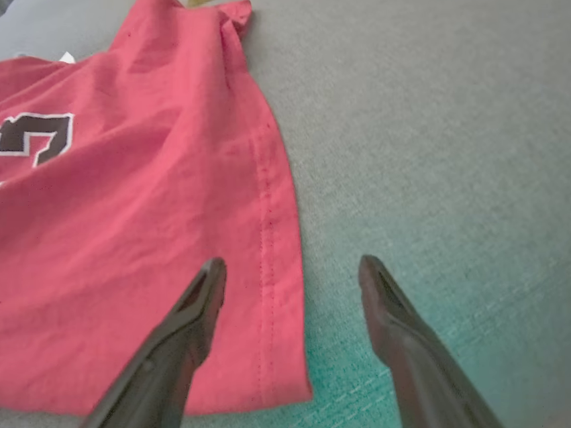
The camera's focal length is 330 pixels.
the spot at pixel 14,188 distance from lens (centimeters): 15.9
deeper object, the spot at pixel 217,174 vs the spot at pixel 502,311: spot at pixel 217,174
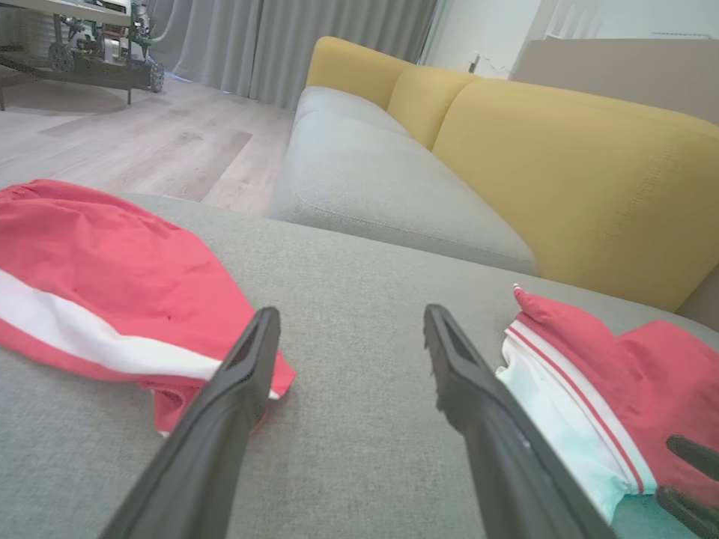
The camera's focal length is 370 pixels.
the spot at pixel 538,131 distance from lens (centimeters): 97.8
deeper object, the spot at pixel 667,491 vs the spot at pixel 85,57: spot at pixel 85,57
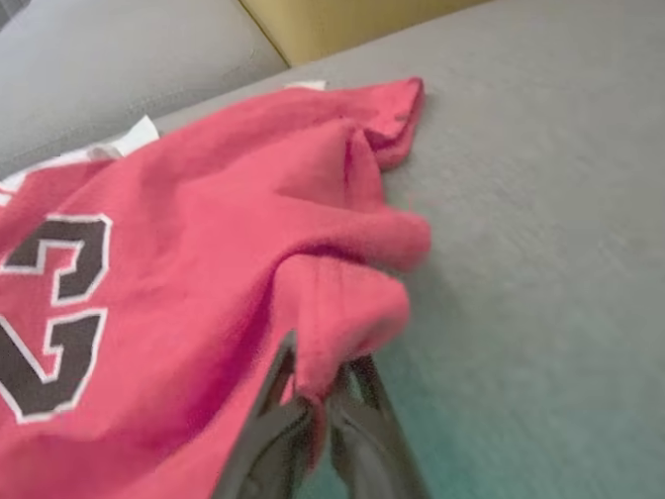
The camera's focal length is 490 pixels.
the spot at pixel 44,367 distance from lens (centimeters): 17.6
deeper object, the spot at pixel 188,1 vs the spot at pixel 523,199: spot at pixel 188,1
